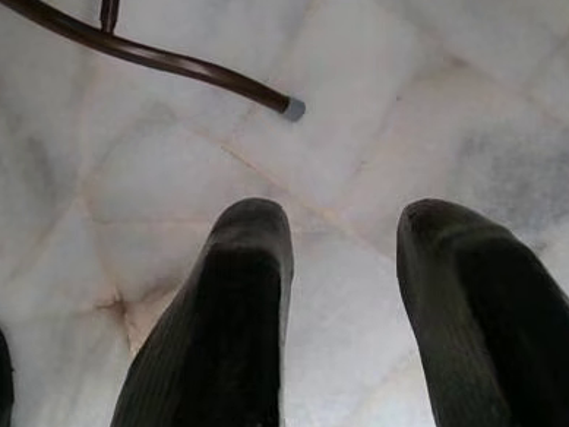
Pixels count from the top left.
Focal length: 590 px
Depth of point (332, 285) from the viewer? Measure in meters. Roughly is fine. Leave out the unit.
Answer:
0.68
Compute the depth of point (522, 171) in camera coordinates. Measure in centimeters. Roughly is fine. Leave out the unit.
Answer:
71
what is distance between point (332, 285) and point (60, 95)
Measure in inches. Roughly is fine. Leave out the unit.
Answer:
16
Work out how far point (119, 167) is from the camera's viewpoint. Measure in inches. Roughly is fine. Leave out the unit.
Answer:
28
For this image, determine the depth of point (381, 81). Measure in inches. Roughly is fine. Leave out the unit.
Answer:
28
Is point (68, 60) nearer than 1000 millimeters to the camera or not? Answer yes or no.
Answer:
yes
